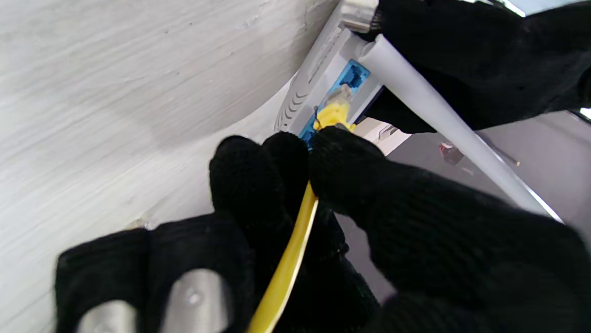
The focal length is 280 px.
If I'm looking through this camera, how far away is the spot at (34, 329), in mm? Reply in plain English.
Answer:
Looks like 242mm.
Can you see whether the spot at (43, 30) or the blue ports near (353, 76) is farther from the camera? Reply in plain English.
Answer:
That's the blue ports near (353, 76).
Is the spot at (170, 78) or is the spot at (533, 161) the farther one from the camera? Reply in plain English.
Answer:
My answer is the spot at (533, 161).
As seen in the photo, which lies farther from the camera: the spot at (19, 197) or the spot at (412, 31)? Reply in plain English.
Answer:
The spot at (19, 197) is farther.
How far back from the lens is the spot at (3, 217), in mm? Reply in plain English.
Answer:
Approximately 142mm.
